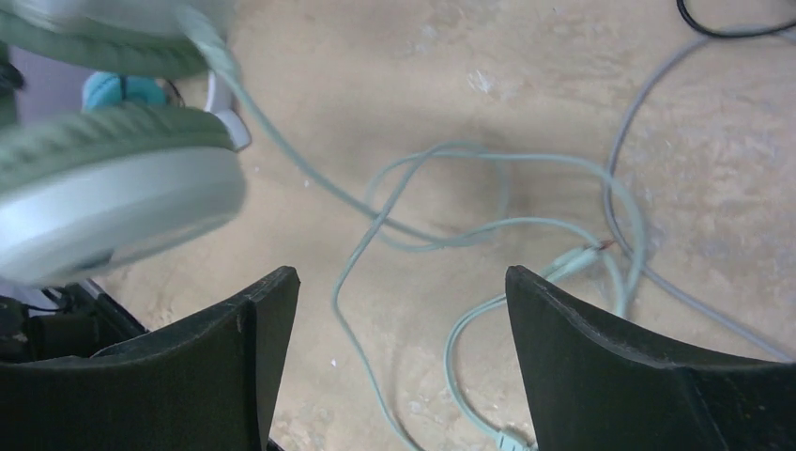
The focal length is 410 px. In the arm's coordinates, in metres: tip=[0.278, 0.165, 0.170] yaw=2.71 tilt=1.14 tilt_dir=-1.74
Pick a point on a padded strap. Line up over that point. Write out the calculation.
Padded strap: at (114, 132)
Spot straight below the gripper: (513, 289)
Offset right in the picture ~ -0.075 m
Offset up in the picture ~ 0.046 m
Picture right, in the arm's axes = (cos(yaw), sin(yaw)) = (cos(2.71), sin(2.71)) = (-0.908, 0.418)
Picture up, in the arm's axes = (-sin(yaw), cos(yaw)) = (-0.418, -0.908)
Move = offset right * picture right + offset up * picture up = -0.075 * (-0.908, 0.418) + 0.046 * (-0.418, -0.908) = (0.049, -0.073) m
New position = tip + move = (0.278, 0.165) + (0.049, -0.073) = (0.327, 0.092) m
Distance to move = sqrt(0.049**2 + (-0.073)**2) = 0.088 m
Lined up before the move (within 0.02 m)? 0.088 >= 0.02, so no
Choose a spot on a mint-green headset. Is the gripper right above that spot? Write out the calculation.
Mint-green headset: at (123, 182)
Spot straight below the gripper: (513, 289)
Offset right in the picture ~ -0.073 m
Offset up in the picture ~ 0.029 m
Picture right, in the arm's axes = (cos(yaw), sin(yaw)) = (cos(2.71), sin(2.71)) = (-0.908, 0.418)
Picture up, in the arm's axes = (-sin(yaw), cos(yaw)) = (-0.418, -0.908)
Move = offset right * picture right + offset up * picture up = -0.073 * (-0.908, 0.418) + 0.029 * (-0.418, -0.908) = (0.054, -0.057) m
New position = tip + move = (0.278, 0.165) + (0.054, -0.057) = (0.332, 0.108) m
Distance to move = sqrt(0.054**2 + (-0.057)**2) = 0.079 m
Lined up (within 0.02 m)? 0.079 >= 0.02, so no
